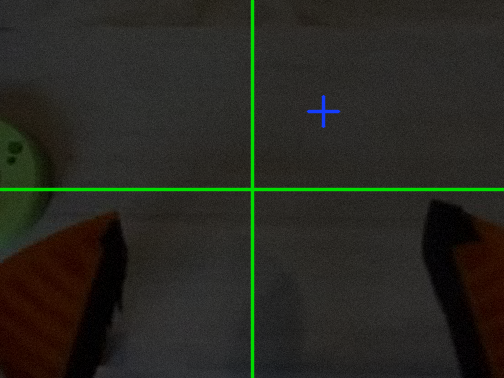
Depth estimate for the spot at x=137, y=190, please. roughly 44.1cm
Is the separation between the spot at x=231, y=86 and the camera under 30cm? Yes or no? no
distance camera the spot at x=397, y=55 roughly 44.9cm
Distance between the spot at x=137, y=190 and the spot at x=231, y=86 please roughly 9.4cm
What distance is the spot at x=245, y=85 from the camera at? roughly 45.3cm
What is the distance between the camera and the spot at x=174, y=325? roughly 41.8cm
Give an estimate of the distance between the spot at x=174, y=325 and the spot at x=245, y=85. roughly 16.6cm
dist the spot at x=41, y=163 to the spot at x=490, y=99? roughly 29.5cm
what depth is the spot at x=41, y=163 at roughly 43.7cm
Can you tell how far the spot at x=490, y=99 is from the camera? roughly 43.6cm
